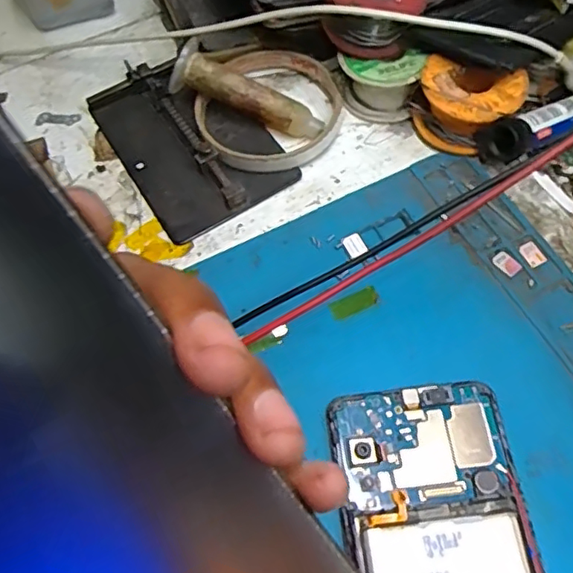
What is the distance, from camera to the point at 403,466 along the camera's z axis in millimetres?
237

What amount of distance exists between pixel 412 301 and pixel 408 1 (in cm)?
15.5

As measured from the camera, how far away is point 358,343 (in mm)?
270

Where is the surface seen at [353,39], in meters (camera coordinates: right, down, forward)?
(0.037, -0.135, 0.314)

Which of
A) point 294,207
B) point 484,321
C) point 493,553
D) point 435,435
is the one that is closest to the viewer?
point 493,553

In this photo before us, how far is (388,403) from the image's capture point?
25.0 centimetres

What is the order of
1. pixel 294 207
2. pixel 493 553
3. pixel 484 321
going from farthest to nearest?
pixel 294 207 → pixel 484 321 → pixel 493 553

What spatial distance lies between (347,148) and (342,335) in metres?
0.114

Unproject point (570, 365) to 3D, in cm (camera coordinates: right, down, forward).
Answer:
(12.7, 3.5, 25.9)

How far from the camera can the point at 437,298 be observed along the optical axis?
278 mm

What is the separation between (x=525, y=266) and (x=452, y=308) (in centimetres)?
4.4

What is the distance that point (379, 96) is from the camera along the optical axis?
0.328 metres

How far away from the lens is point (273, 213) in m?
0.309

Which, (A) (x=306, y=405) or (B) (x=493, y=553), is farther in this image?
(A) (x=306, y=405)

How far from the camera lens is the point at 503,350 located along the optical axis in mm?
264

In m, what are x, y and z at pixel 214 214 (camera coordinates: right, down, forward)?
(-0.038, -0.038, 0.308)

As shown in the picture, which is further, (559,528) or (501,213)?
(501,213)

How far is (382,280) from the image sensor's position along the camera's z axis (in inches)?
11.21

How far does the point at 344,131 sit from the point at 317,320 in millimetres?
121

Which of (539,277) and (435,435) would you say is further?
(539,277)

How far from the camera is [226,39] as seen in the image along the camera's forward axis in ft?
1.109

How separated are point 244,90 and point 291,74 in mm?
51

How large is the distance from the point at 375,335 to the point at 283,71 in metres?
0.179
